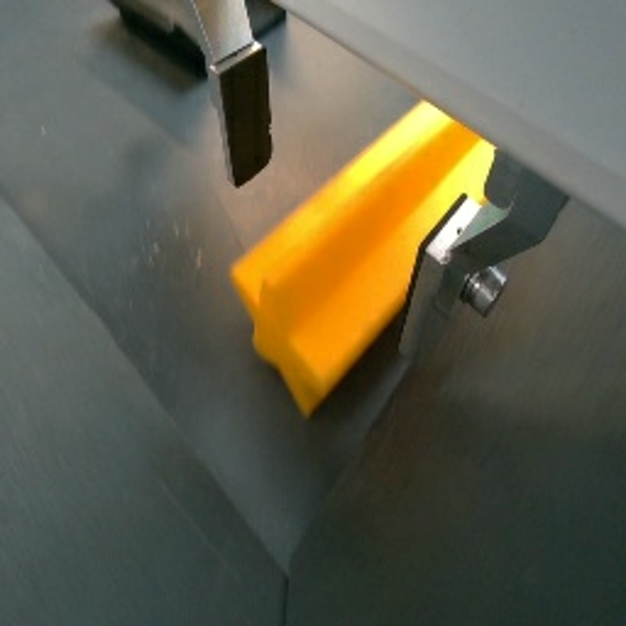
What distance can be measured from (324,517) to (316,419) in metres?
0.033

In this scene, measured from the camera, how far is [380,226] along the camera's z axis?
145mm

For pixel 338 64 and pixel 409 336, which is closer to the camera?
pixel 409 336

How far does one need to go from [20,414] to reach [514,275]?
0.175m

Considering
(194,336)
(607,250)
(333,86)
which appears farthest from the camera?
(333,86)

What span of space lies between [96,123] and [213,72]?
6.21 inches

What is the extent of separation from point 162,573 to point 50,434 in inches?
1.91

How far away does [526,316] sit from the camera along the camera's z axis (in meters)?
0.126

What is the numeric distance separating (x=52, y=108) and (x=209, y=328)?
18.9 centimetres

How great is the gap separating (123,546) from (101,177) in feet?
0.595

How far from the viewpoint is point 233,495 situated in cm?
14.4

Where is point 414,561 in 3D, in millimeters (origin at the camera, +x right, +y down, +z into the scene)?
(26, 45, 92)

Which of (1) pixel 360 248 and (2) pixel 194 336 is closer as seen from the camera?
(1) pixel 360 248

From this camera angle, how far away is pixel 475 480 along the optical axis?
9.6cm

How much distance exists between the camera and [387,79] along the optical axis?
0.265 m

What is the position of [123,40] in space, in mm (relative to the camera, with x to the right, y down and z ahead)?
(-144, -161, 298)

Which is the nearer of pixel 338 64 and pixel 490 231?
pixel 490 231

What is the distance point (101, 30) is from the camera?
0.307m

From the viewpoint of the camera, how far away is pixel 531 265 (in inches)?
5.69

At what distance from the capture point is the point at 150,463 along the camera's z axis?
126 mm

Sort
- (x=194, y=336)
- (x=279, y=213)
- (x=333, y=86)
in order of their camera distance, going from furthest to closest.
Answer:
(x=333, y=86), (x=279, y=213), (x=194, y=336)

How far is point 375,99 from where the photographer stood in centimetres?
25.4

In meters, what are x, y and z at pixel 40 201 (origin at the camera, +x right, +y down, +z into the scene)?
(-0.154, -0.048, 0.219)
